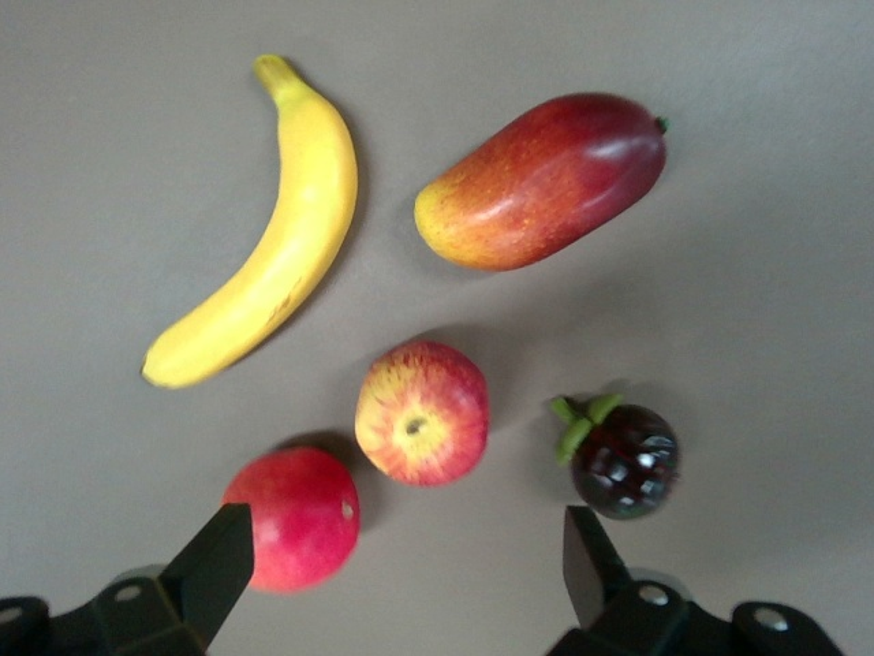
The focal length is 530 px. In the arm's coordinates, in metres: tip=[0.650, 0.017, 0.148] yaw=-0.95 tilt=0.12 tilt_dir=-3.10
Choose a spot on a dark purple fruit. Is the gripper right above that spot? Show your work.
Dark purple fruit: pixel (623, 450)
Spot straight below the gripper: (433, 425)
Gap right in the picture ≈ 0.095 m
Gap up in the picture ≈ -0.018 m
Picture right, in the arm's axes = (cos(yaw), sin(yaw)) = (cos(-0.95), sin(-0.95)) = (0.582, -0.813)
Picture up, in the arm's axes = (-sin(yaw), cos(yaw)) = (0.813, 0.582)
Move = gap right × picture right + gap up × picture up = 0.095 × (0.582, -0.813) + (-0.018) × (0.813, 0.582) = (0.041, -0.088) m
New position = tip + move = (0.650, 0.017) + (0.041, -0.088) = (0.691, -0.071) m
Length of the move = √(0.041² + (-0.088)²) = 0.097 m
Lined up (within 0.02 m)? 0.097 ≥ 0.02, so no
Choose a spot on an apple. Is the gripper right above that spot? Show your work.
Apple: pixel (424, 399)
Spot straight below the gripper: (433, 425)
Gap right in the picture ≈ -0.004 m
Gap up in the picture ≈ 0.014 m
Picture right, in the arm's axes = (cos(yaw), sin(yaw)) = (cos(-0.95), sin(-0.95)) = (0.582, -0.813)
Picture up, in the arm's axes = (-sin(yaw), cos(yaw)) = (0.813, 0.582)
Move = gap right × picture right + gap up × picture up = -0.004 × (0.582, -0.813) + 0.014 × (0.813, 0.582) = (0.009, 0.011) m
New position = tip + move = (0.650, 0.017) + (0.009, 0.011) = (0.659, 0.028) m
Length of the move = √(0.009² + 0.011²) = 0.014 m
Lined up (within 0.02 m)? 0.014 < 0.02, so yes
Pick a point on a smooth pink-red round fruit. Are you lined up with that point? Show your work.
Smooth pink-red round fruit: pixel (298, 491)
Spot straight below the gripper: (433, 425)
Gap right in the picture ≈ -0.072 m
Gap up in the picture ≈ -0.040 m
Picture right, in the arm's axes = (cos(yaw), sin(yaw)) = (cos(-0.95), sin(-0.95)) = (0.582, -0.813)
Picture up, in the arm's axes = (-sin(yaw), cos(yaw)) = (0.813, 0.582)
Move = gap right × picture right + gap up × picture up = -0.072 × (0.582, -0.813) + (-0.040) × (0.813, 0.582) = (-0.074, 0.035) m
New position = tip + move = (0.650, 0.017) + (-0.074, 0.035) = (0.576, 0.052) m
Length of the move = √((-0.074)² + 0.035²) = 0.082 m
Lined up (within 0.02 m)? 0.082 ≥ 0.02, so no
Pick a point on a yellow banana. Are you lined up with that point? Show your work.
Yellow banana: pixel (295, 252)
Spot straight below the gripper: (433, 425)
Gap right in the picture ≈ -0.069 m
Gap up in the picture ≈ 0.084 m
Picture right, in the arm's axes = (cos(yaw), sin(yaw)) = (cos(-0.95), sin(-0.95)) = (0.582, -0.813)
Picture up, in the arm's axes = (-sin(yaw), cos(yaw)) = (0.813, 0.582)
Move = gap right × picture right + gap up × picture up = -0.069 × (0.582, -0.813) + 0.084 × (0.813, 0.582) = (0.028, 0.105) m
New position = tip + move = (0.650, 0.017) + (0.028, 0.105) = (0.678, 0.122) m
Length of the move = √(0.028² + 0.105²) = 0.109 m
Lined up (within 0.02 m)? 0.109 ≥ 0.02, so no
